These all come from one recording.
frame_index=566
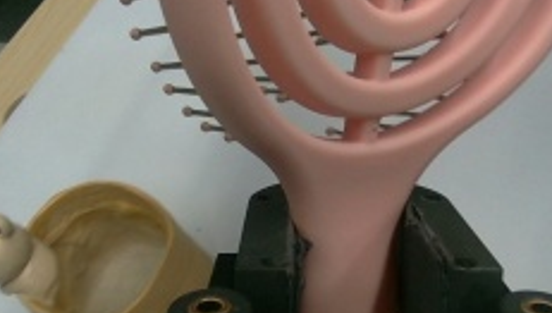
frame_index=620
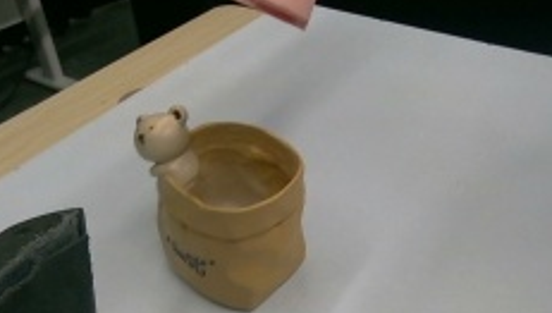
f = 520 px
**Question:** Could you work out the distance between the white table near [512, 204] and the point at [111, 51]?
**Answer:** approx 2.001 metres

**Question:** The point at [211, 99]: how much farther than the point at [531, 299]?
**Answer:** 0.186 metres.

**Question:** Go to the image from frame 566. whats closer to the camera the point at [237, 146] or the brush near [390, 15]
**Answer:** Should be the brush near [390, 15].

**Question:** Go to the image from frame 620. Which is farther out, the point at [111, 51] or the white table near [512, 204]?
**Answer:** It's the point at [111, 51].

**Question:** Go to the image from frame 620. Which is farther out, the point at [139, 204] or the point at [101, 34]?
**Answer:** The point at [101, 34] is more distant.

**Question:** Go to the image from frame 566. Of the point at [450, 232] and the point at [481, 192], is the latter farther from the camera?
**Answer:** yes

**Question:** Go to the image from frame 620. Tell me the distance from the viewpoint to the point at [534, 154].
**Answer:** Its depth is about 0.400 metres.

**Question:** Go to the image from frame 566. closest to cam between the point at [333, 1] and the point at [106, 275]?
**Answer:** That's the point at [333, 1].

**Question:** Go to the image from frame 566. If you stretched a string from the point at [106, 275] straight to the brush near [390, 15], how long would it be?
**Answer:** Looks like 0.224 metres.

